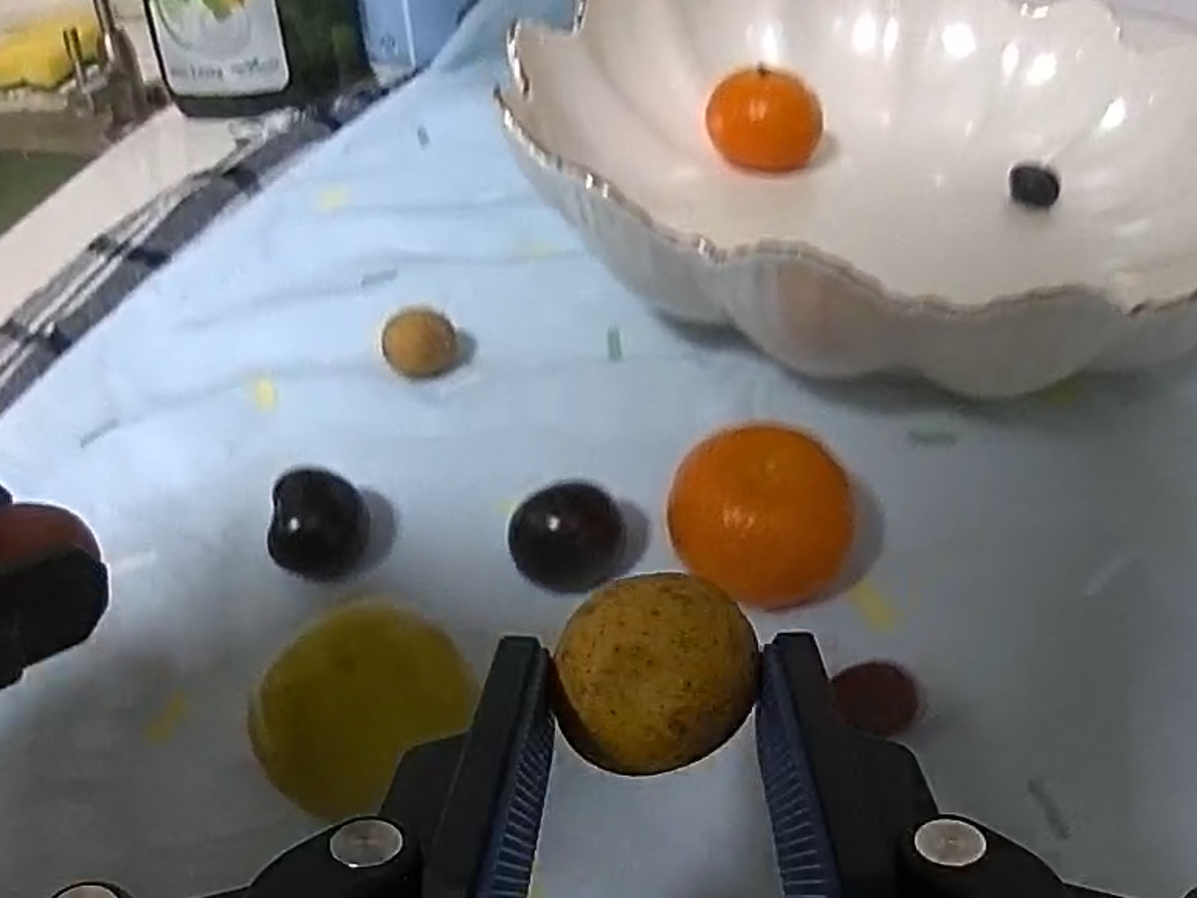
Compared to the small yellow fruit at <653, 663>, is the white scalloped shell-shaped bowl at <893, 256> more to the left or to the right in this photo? right
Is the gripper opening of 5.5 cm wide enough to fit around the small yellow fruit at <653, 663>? yep
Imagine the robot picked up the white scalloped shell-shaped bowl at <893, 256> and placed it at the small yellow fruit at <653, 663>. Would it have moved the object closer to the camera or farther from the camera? closer
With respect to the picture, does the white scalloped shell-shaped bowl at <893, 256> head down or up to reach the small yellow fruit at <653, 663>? down
